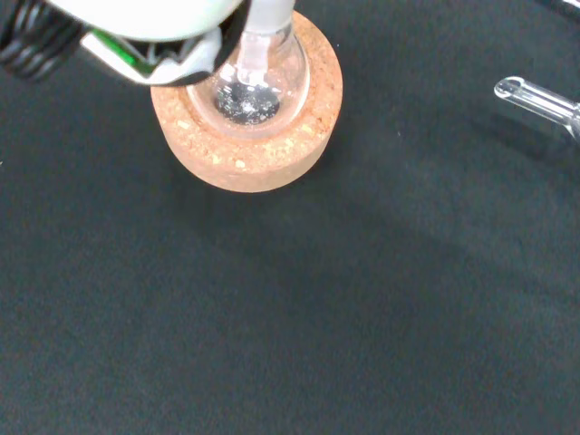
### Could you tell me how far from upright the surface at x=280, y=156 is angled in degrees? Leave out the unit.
83

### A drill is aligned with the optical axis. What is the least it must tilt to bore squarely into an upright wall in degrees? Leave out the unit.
75

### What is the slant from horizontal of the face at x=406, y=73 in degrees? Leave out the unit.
0

